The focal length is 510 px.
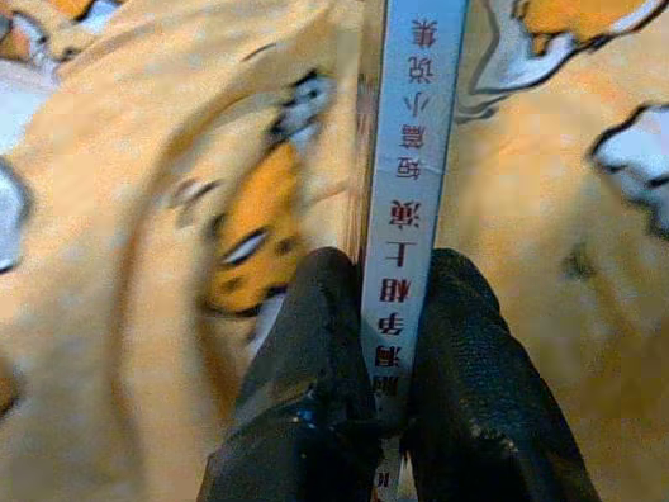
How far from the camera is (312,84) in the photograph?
1.249 ft

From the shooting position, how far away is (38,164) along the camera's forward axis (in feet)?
1.179

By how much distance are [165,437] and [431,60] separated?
0.270 m

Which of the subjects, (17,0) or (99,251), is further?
(17,0)

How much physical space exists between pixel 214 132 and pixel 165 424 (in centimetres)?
16.5

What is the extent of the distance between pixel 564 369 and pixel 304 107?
238 mm

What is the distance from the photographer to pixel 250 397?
0.066 metres

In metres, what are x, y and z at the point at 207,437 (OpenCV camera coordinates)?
(-0.069, 0.101, 0.280)

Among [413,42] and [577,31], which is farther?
[577,31]

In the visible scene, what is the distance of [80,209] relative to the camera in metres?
0.280

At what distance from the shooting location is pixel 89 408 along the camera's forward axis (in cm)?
28.8

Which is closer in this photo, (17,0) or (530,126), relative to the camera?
(530,126)

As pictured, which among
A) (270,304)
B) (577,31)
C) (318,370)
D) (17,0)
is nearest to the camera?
(318,370)

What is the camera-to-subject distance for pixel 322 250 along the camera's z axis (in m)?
0.088

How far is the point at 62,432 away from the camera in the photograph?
29.2 centimetres

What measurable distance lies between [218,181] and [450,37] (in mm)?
232

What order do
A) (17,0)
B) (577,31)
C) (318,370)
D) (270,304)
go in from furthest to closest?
(17,0) > (577,31) > (270,304) > (318,370)

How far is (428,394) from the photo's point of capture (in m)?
0.069

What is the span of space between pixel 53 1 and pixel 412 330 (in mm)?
591

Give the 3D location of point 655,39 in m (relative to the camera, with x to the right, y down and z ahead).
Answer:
(0.202, -0.133, 0.315)

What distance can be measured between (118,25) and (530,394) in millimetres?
438

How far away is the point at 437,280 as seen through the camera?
79 mm

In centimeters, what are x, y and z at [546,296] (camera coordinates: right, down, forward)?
(11.3, 2.4, 27.4)
